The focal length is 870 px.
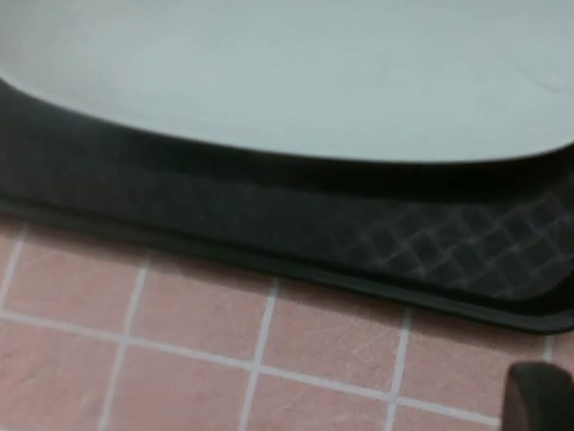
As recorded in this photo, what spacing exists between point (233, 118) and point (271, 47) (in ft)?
0.11

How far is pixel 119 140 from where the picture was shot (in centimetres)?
33.8

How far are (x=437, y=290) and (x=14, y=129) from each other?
6.86 inches

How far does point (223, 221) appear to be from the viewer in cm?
32.7

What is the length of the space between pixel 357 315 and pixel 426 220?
43 millimetres

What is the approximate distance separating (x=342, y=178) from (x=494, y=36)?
0.08 meters

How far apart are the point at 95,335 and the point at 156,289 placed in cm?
2.7

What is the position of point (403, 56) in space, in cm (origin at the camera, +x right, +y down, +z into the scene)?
(4.5, -6.1, 33.4)

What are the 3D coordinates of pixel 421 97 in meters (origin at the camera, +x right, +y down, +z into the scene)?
(0.051, -0.045, 0.328)

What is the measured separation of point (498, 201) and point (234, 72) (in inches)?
4.40

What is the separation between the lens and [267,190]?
0.33 meters

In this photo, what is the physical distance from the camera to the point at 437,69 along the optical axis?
0.33 metres

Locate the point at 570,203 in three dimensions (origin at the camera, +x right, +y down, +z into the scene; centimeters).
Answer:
(10.3, -0.4, 31.6)

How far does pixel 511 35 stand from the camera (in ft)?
1.09

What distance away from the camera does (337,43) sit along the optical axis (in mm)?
337

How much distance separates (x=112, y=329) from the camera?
32.2cm

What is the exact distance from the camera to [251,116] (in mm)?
328

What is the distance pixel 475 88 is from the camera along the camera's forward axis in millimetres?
326
